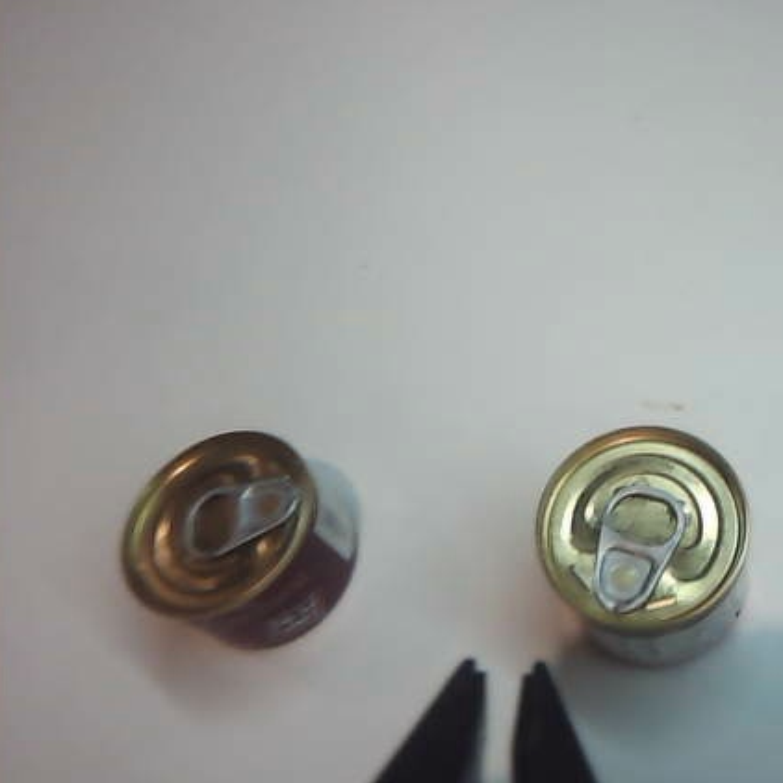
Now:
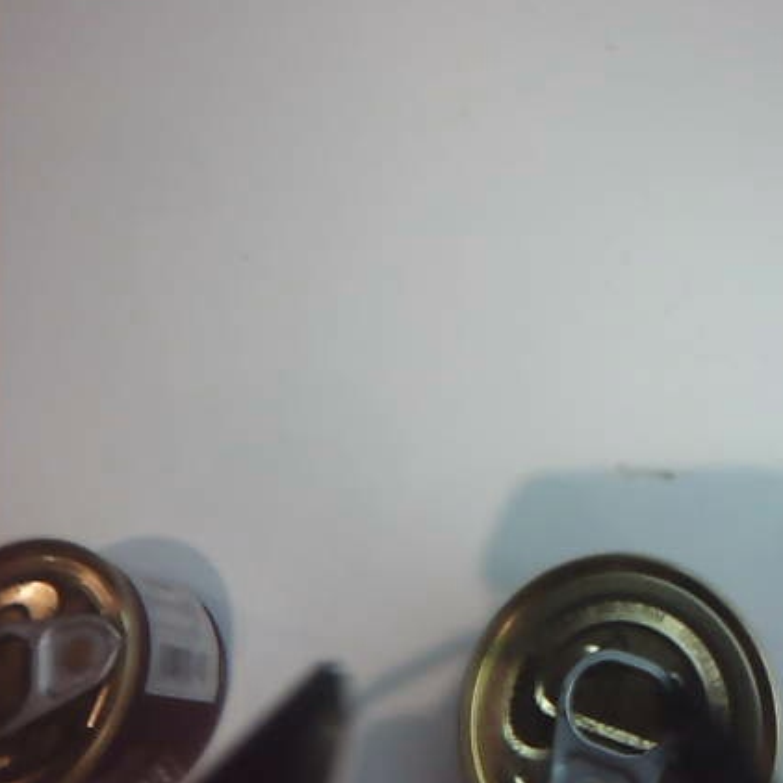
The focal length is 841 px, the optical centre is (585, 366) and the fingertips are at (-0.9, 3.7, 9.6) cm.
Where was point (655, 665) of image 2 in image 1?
[668, 495]
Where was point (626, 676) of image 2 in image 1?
[648, 502]
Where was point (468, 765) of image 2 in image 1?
[542, 554]
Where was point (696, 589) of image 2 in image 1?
[697, 449]
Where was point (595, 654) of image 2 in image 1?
[627, 489]
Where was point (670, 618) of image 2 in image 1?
[679, 467]
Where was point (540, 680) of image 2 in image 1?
[590, 506]
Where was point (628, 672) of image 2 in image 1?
[649, 500]
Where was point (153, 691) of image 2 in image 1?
[318, 532]
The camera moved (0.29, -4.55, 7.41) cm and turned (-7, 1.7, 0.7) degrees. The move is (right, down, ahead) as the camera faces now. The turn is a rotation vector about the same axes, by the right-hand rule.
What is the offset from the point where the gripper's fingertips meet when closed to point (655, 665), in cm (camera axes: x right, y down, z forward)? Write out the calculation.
Match in image 1: (668, 495)
Lens distortion: small
Without the rotation = (668, 495) rotated by (7, -1.7, -0.7) degrees = (643, 390)
Disparity in y = 390 - 665 = -275 px
Pixels from centre = 390 - 366 = 24 px
Depth = (focal length * move down - pixels from centre * move ahead) / disparity = (841 * (-4.55) - 24 * 7.41) / (-275) = (-3826.55 - 177.84) / (-275) = -4004.39 / (-275) = 14.6 cm
Right of the camera = (x - centre x) * depth / focal length = (655 - 585) * 14.6 / 841 = 1.2 cm
Down from the camera = (y - centre y) * depth / focal length = (665 - 366) * 14.6 / 841 = 5.2 cm
From the fingertips = (right, down, depth) - fingertips = (1.2, 5.2, 14.6) - (-0.9, 3.7, 9.6) = (2.1, 1.5, 5.0) cm
Between the fingers? no
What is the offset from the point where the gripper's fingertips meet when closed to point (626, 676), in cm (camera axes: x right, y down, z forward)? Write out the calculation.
Match in image 1: (648, 502)
Lens distortion: small
Without the rotation = (648, 502) rotated by (7, -1.7, -0.7) degrees = (623, 397)
Disparity in y = 397 - 676 = -279 px
Pixels from centre = 397 - 366 = 31 px
Depth = (focal length * move down - pixels from centre * move ahead) / disparity = (841 * (-4.55) - 31 * 7.41) / (-279) = (-3826.55 - 229.71) / (-279) = -4056.26 / (-279) = 14.5 cm
Right of the camera = (x - centre x) * depth / focal length = (626 - 585) * 14.5 / 841 = 0.7 cm
Down from the camera = (y - centre y) * depth / focal length = (676 - 366) * 14.5 / 841 = 5.3 cm
From the fingertips = (right, down, depth) - fingertips = (0.7, 5.3, 14.5) - (-0.9, 3.7, 9.6) = (1.6, 1.6, 4.9) cm
Between the fingers? no
